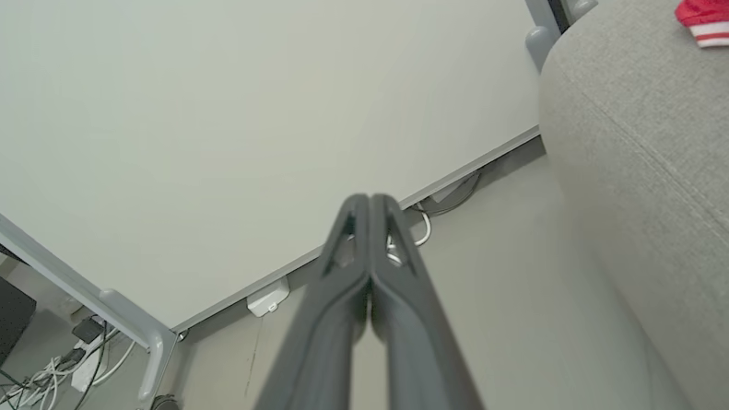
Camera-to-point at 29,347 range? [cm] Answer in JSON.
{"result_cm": 181.5}
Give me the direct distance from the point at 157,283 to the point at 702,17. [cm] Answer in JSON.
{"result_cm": 96.7}
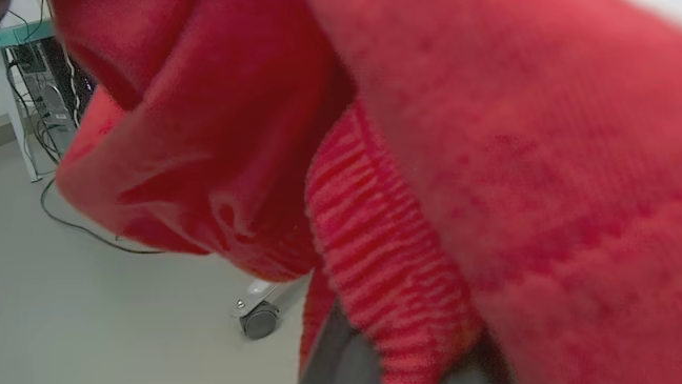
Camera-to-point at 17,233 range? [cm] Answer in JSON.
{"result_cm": 158.0}
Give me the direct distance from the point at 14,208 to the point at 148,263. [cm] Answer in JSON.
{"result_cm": 79.7}
